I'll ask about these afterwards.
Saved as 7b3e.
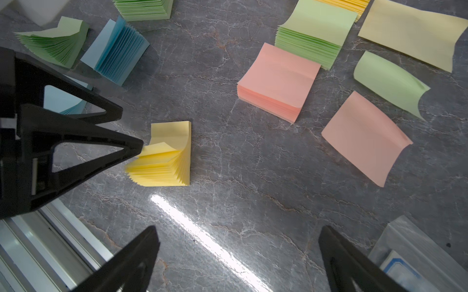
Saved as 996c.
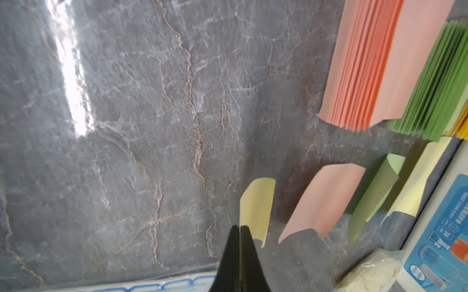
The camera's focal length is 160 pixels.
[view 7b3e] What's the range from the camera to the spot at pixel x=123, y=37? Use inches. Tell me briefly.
Close to 8.9 inches.
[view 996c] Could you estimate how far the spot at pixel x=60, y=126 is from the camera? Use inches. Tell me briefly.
Somewhere near 3.2 inches.
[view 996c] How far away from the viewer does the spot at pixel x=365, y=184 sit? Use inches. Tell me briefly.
Depth: 7.1 inches.
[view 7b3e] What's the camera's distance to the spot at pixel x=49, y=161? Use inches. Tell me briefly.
4.3 inches.
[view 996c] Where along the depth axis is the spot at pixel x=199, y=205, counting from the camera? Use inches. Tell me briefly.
Estimated at 4.9 inches.
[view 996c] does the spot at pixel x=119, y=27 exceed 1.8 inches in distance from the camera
Yes.
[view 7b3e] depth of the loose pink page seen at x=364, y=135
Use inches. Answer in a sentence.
Its depth is about 7.3 inches.
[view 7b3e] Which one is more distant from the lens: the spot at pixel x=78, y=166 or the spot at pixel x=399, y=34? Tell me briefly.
The spot at pixel x=399, y=34, by depth.
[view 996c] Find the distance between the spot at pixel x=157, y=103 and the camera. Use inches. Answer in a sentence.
The camera is 3.5 inches from the spot at pixel x=157, y=103.
